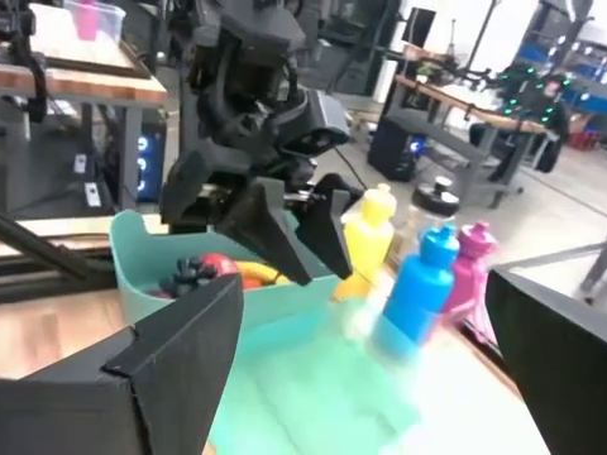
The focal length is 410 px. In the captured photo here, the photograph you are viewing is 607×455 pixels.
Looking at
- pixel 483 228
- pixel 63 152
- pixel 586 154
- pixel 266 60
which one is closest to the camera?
pixel 266 60

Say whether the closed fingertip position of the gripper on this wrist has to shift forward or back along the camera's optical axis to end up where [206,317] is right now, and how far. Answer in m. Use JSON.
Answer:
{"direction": "back", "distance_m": 0.025}

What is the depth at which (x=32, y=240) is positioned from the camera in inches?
19.31

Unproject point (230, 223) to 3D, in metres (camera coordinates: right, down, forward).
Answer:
(-0.052, -0.003, 0.305)

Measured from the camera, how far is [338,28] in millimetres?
5255

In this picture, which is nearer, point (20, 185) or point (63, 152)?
point (20, 185)

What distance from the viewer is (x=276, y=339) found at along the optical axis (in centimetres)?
52.5

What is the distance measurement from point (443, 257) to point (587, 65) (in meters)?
5.87

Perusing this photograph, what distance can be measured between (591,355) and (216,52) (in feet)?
1.06

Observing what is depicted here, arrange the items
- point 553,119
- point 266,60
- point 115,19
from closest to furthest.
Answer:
point 266,60 → point 115,19 → point 553,119

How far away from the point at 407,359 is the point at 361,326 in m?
0.08

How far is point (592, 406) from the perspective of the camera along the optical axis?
2.63 inches

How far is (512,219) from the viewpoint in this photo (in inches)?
137.35

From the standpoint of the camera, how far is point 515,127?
3.02 metres

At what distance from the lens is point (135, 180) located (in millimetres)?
1706

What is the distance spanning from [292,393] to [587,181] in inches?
227.16

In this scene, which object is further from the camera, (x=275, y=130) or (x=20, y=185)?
(x=20, y=185)

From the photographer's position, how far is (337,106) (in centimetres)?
32.8

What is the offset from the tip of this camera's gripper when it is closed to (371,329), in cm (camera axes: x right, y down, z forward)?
(7.6, 12.3, 45.8)

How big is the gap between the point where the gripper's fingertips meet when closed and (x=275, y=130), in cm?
24.0

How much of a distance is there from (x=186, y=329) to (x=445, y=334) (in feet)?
2.10

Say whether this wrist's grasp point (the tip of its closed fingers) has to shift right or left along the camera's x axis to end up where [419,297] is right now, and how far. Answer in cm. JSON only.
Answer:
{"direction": "right", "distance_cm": 13.2}

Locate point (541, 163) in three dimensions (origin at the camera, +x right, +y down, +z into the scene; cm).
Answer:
(241.5, -64.7, 396.6)

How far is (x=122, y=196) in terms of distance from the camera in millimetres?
1734

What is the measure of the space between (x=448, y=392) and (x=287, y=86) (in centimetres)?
44.4

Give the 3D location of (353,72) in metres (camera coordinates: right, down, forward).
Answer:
(0.695, -2.131, 5.595)

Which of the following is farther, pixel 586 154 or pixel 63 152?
pixel 586 154
